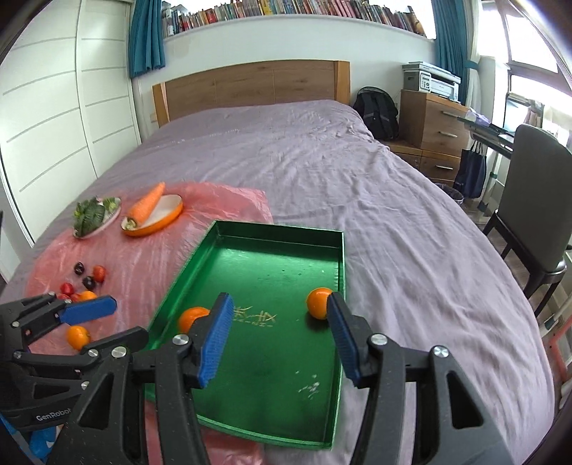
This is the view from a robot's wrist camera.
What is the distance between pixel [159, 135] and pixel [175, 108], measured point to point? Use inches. The distance is about 16.5 in.
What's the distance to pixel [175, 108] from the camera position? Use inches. The camera is 56.0 in from pixel [175, 108].
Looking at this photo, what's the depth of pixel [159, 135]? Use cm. Roughly 121.3 cm from the viewpoint.
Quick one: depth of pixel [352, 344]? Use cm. Pixel [352, 344] sits about 7.7 cm away.
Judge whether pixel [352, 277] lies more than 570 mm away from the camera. no
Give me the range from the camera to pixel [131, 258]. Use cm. 34.4 cm or so.
